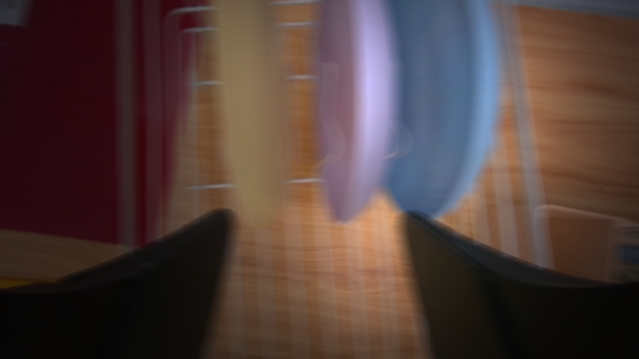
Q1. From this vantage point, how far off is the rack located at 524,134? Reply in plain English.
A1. 247 millimetres, roughly.

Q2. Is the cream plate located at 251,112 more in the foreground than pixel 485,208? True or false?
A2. True

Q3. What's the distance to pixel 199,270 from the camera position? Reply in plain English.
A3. Pixel 199,270 sits about 109 millimetres away.

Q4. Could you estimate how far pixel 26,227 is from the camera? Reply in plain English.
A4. Around 342 millimetres.

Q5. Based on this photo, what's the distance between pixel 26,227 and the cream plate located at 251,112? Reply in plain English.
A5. About 343 millimetres, straight-line.

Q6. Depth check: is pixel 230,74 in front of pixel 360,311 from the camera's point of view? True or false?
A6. True

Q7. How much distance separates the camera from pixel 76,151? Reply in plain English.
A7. It's roughly 351 millimetres from the lens.

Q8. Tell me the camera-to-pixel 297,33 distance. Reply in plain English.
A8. Its depth is about 369 millimetres.

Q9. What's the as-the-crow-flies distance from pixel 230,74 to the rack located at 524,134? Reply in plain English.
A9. approx 224 millimetres

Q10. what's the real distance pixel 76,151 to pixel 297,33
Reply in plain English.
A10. About 279 millimetres.

